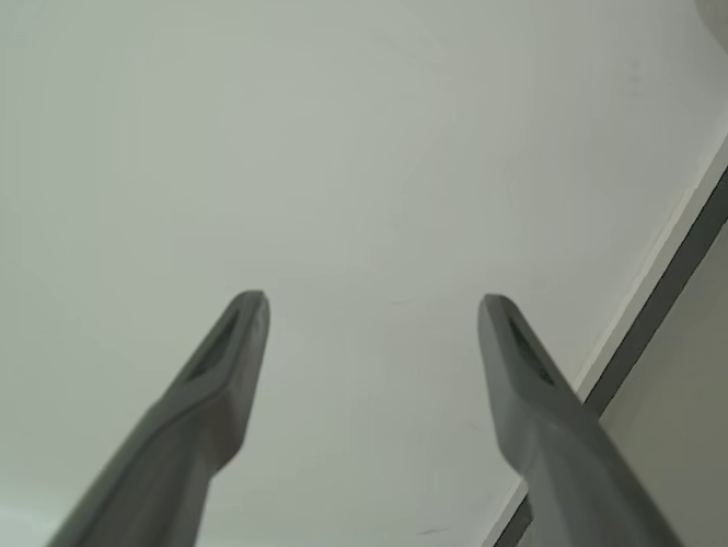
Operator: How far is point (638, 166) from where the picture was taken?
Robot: 0.643 metres
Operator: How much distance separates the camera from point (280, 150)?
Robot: 0.639 metres
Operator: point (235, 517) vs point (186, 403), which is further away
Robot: Point (235, 517)
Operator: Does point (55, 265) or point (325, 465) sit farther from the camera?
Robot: Point (325, 465)
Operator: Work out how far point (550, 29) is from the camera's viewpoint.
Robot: 0.567 metres
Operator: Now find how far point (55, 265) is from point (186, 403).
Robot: 0.742 metres
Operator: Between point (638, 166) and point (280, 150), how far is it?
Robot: 0.436 metres
